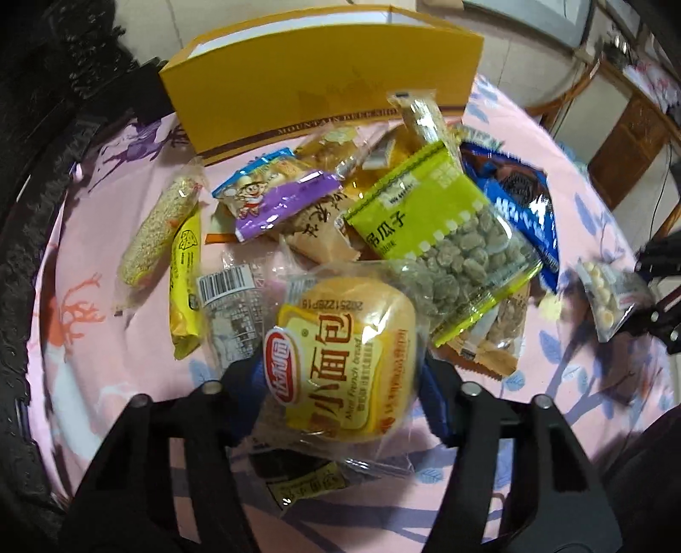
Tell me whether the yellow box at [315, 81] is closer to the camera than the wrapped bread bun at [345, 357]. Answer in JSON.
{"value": false}
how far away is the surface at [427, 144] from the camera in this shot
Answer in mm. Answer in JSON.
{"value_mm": 144}
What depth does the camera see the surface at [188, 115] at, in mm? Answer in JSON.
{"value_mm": 179}
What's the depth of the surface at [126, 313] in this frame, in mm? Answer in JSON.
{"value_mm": 166}
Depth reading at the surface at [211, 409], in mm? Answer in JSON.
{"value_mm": 65}
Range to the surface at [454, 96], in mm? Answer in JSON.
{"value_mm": 239}
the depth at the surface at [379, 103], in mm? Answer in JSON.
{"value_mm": 234}
